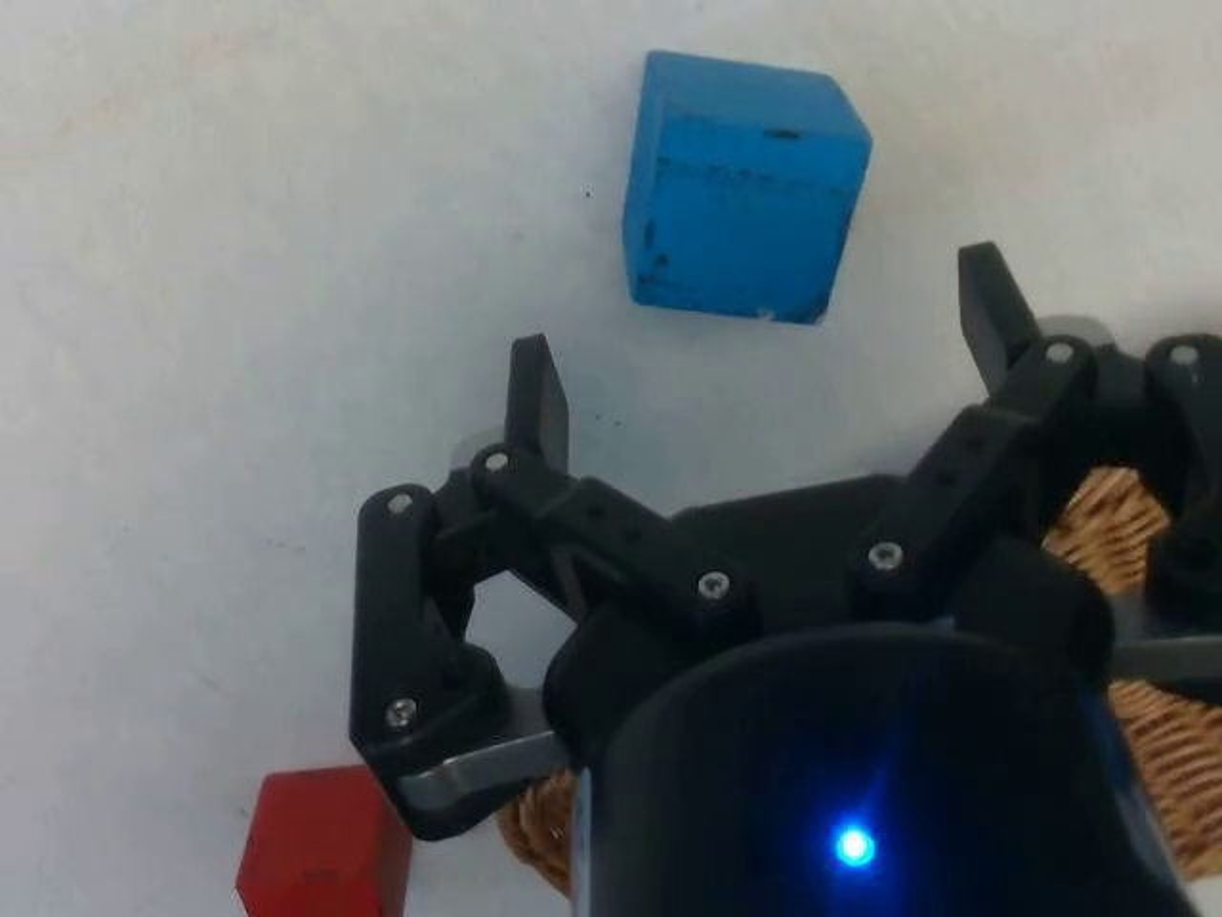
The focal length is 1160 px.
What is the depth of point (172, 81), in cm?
30.3
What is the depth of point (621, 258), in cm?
33.5
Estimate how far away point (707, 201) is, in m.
0.273
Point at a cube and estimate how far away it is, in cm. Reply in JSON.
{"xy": [743, 186], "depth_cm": 27.1}
